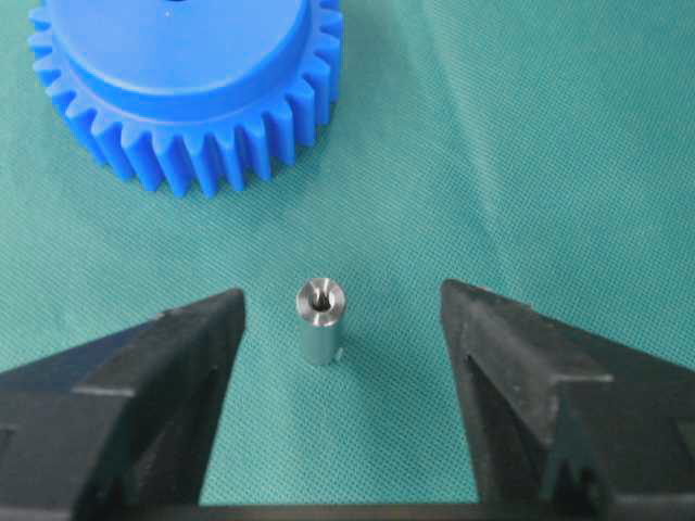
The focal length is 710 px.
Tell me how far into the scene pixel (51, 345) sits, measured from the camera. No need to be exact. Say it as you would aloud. Twenty centimetres.
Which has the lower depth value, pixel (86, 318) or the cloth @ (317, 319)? The cloth @ (317, 319).
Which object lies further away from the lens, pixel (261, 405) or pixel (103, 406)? Pixel (261, 405).
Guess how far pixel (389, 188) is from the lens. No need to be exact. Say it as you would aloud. Twenty-two centimetres.
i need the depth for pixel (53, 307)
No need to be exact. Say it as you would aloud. Twenty centimetres.
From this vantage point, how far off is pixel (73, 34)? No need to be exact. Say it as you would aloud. Eighteen centimetres.
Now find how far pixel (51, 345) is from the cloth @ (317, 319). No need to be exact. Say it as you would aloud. Nine centimetres.
